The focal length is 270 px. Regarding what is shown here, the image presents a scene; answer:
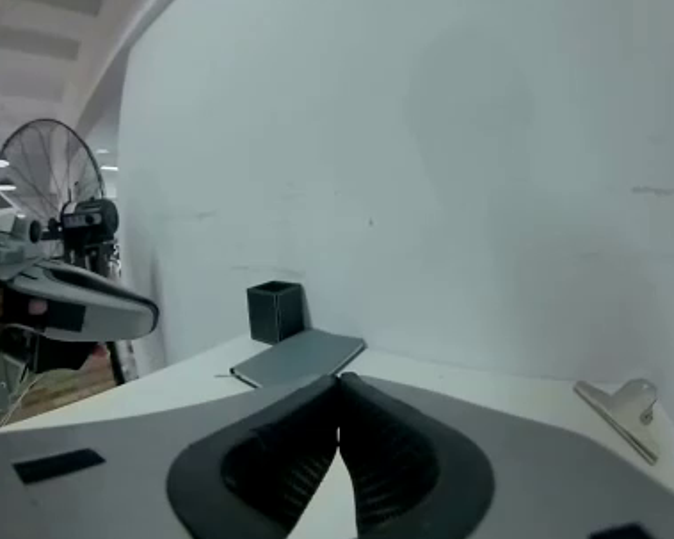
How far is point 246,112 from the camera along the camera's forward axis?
65.2 centimetres

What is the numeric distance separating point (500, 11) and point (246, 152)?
2.209 ft

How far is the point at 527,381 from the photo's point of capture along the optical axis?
402 mm

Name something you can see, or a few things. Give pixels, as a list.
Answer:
- standing fan [52,180]

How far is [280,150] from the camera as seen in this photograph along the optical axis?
0.607 meters

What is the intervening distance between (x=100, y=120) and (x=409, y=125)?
11.055ft

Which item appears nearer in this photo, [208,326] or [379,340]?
[379,340]

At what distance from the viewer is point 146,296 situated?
1.203 metres

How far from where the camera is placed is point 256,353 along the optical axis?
55.8 cm

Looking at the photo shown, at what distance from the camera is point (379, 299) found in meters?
0.536

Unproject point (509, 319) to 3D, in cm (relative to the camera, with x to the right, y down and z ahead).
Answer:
(29.3, 9.1, 41.5)

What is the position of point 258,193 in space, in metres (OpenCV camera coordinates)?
(-0.205, -0.197, 0.665)

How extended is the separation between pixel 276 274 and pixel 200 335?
1.669 ft

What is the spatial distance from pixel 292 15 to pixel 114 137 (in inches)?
138.80

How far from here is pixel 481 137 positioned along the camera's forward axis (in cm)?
38.7

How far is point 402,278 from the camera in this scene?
0.504 m

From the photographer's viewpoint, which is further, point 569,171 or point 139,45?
point 139,45
